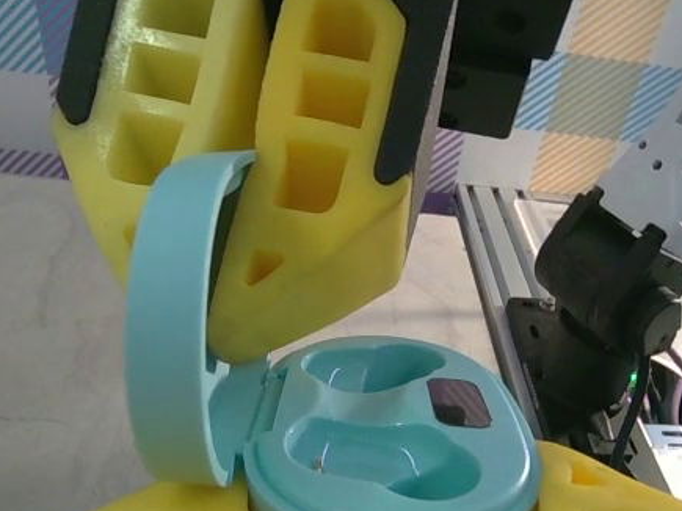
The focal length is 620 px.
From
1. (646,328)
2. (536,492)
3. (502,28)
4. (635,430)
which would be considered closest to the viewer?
(536,492)

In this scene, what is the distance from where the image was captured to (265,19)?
104 mm

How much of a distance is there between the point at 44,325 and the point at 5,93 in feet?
1.072

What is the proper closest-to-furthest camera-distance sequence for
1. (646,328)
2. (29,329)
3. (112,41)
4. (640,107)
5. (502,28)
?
(112,41), (502,28), (646,328), (29,329), (640,107)

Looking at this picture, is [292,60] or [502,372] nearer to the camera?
[292,60]

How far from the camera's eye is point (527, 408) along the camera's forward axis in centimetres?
42.7

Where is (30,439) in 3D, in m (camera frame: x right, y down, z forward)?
(-0.183, 0.109, 0.377)

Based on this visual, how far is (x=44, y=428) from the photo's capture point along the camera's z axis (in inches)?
15.13

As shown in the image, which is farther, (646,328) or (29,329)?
(29,329)

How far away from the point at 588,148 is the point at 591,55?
106mm

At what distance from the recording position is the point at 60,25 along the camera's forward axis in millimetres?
621

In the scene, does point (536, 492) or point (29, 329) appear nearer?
point (536, 492)

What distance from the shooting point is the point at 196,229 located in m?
0.066

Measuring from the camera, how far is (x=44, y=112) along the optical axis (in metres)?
0.671

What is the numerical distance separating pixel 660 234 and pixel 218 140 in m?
0.307

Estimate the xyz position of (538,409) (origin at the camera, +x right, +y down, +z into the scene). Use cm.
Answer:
(13.8, 10.8, 42.1)

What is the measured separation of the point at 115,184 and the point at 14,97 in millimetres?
664

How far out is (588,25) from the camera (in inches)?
23.76

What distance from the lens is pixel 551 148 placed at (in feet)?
2.228

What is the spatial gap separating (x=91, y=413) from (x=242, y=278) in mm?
352

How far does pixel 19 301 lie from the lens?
0.474 m

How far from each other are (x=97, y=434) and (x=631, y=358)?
13.16 inches

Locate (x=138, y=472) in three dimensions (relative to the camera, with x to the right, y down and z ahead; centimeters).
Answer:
(-11.6, 12.6, 36.4)
